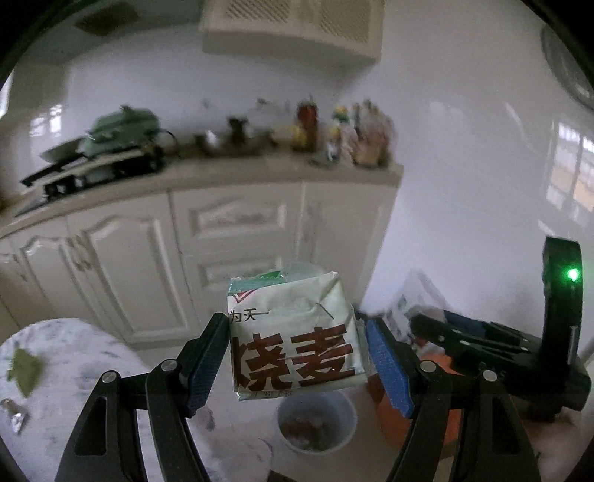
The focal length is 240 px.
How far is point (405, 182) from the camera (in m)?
0.824
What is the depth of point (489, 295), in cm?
55.7
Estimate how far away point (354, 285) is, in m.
1.126
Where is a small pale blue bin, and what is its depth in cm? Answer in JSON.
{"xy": [316, 423], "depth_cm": 71.2}
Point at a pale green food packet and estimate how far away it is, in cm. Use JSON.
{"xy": [293, 334], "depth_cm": 11.9}
